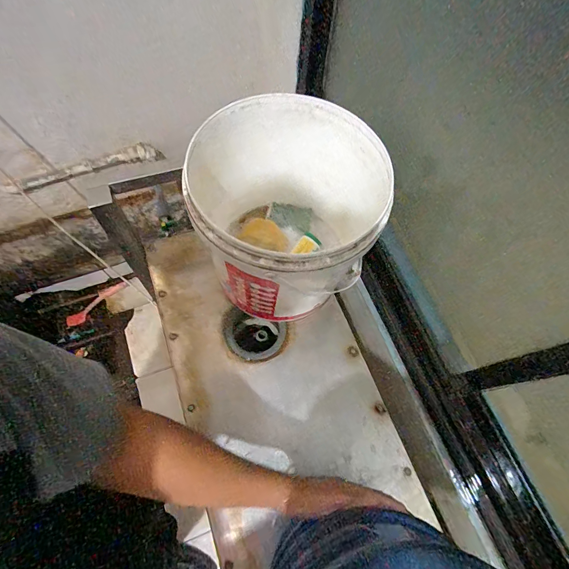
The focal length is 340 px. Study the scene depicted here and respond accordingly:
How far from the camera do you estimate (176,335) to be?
695 millimetres

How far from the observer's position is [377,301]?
74.6cm

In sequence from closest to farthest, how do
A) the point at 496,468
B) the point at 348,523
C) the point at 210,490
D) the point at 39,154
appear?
the point at 348,523 < the point at 210,490 < the point at 496,468 < the point at 39,154

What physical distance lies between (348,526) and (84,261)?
4.039ft

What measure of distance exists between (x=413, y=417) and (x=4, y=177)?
1.122 metres

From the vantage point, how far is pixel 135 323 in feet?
4.514

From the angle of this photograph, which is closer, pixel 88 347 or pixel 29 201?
pixel 29 201

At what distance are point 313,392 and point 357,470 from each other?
6.08 inches

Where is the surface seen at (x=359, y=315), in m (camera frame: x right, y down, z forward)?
(0.179, 0.073, 0.823)

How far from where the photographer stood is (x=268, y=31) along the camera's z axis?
72.7 centimetres

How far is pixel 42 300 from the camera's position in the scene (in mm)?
1364

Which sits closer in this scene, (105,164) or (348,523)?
(348,523)

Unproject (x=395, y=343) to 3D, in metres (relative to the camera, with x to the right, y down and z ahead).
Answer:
(0.235, 0.125, 0.727)

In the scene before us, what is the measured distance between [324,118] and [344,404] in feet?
1.720

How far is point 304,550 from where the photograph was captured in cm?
39.8

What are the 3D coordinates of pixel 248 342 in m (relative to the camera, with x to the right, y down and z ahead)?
(-0.076, 0.123, 0.727)

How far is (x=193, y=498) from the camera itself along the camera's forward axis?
17.49 inches

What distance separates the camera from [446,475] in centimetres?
65.0

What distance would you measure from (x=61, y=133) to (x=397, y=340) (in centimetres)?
88.6

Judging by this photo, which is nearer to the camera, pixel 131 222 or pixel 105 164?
pixel 105 164

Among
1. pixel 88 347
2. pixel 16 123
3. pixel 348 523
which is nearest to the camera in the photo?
pixel 348 523

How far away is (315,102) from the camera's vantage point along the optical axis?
0.560m

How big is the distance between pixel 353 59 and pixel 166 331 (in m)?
0.729
